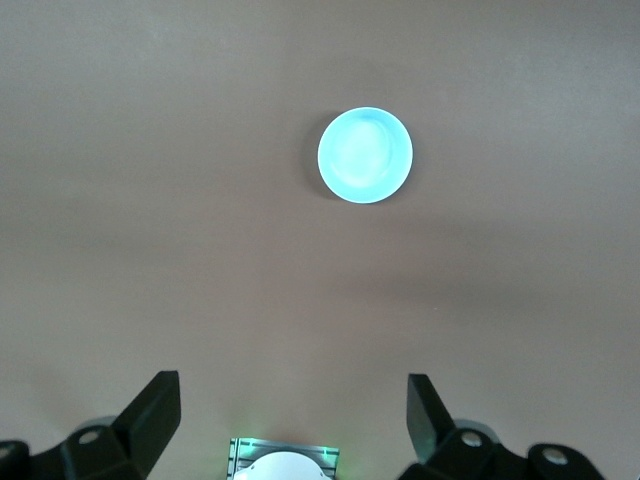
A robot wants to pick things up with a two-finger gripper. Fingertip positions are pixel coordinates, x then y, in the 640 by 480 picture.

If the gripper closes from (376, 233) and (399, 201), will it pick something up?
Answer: No

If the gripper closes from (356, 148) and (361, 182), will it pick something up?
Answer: No

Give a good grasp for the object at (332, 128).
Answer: [[376, 133], [392, 108]]

